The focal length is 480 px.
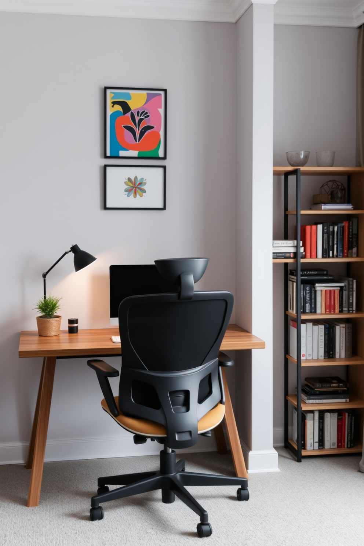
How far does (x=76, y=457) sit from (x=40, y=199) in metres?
1.58

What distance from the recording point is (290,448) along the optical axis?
9.98 ft

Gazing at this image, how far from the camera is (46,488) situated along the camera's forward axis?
8.45 feet

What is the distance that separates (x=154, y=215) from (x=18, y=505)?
1751 millimetres

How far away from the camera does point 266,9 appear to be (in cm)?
268

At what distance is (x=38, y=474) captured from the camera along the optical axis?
2396 mm

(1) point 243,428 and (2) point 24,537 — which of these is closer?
(2) point 24,537

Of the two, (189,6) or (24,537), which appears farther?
(189,6)

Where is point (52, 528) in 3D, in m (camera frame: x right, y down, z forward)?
(-0.59, 1.17, 2.19)

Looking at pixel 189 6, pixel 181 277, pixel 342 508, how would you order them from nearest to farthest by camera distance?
pixel 181 277, pixel 342 508, pixel 189 6

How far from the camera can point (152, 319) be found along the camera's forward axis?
198 centimetres

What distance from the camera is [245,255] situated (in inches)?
113

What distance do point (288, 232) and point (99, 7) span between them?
178 centimetres

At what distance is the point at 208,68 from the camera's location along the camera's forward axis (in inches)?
117

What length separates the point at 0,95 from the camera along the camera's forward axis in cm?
278

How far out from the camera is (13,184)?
9.26 ft

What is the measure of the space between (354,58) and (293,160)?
0.87 m

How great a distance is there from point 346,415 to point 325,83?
213 cm

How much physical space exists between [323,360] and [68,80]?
7.56 feet

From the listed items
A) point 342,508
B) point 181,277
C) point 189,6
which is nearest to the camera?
point 181,277

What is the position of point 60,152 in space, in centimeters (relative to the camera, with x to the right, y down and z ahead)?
(-73, -72, 286)

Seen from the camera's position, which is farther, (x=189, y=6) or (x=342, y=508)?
(x=189, y=6)

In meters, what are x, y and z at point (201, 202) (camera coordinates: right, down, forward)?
(0.12, -0.44, 3.03)
